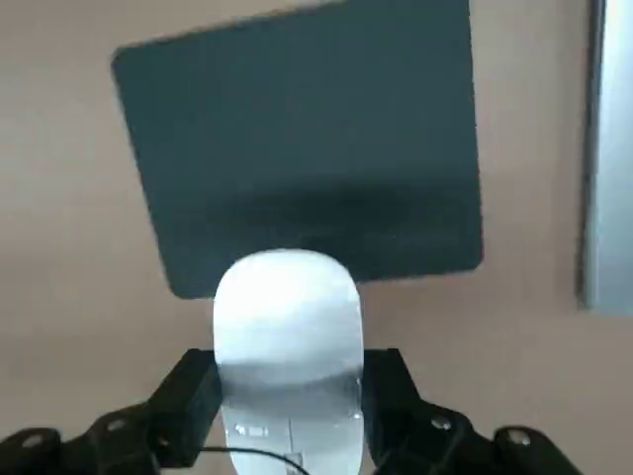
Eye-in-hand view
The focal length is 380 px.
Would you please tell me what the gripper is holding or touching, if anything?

The gripper is holding a white computer mouse between its two black fingers.

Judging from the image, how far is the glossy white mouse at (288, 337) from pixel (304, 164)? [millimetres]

It comes to 124mm.

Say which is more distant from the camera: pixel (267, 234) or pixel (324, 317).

Pixel (267, 234) is further.

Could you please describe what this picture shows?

A black gripper holds a glossy white computer mouse at the edge of a dark mouse pad on a light beige surface, with part of a silvery-grey object at the right edge.

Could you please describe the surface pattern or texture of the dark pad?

The pad looks plain and mostly matte, with no obvious printed pattern.

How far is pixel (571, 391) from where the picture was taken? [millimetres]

It's about 245mm away.

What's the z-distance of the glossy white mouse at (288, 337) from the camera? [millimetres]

Roughly 130mm.

